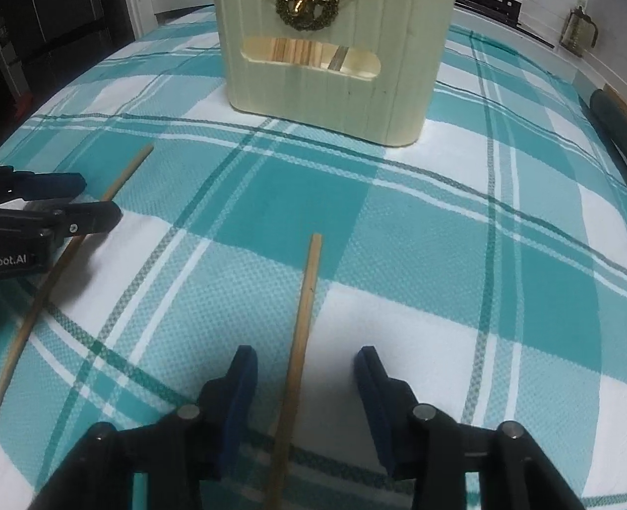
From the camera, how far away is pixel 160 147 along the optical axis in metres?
0.20

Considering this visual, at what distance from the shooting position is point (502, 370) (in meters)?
0.12

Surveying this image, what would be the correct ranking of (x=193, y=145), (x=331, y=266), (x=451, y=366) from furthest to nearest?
(x=193, y=145) > (x=331, y=266) > (x=451, y=366)

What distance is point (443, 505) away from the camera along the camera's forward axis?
4.1 cm

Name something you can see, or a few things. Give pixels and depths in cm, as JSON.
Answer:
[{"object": "holder", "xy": [329, 49], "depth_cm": 15.8}]

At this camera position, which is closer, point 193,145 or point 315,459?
point 315,459

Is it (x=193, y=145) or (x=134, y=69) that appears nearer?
(x=193, y=145)

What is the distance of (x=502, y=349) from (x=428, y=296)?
0.154ft

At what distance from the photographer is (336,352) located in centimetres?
12.3

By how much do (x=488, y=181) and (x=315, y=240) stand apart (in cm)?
13.4

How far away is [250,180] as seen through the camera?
17.6 centimetres

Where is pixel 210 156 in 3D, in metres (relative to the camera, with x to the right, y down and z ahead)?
(-0.068, -0.067, 0.188)

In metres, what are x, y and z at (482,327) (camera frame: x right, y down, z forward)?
(0.082, 0.034, 0.129)

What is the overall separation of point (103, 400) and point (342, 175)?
0.18 meters

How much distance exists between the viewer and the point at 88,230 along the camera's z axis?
0.13m

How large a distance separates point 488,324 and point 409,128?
133 mm

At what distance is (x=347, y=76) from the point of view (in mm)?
164

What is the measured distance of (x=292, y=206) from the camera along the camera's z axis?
165mm
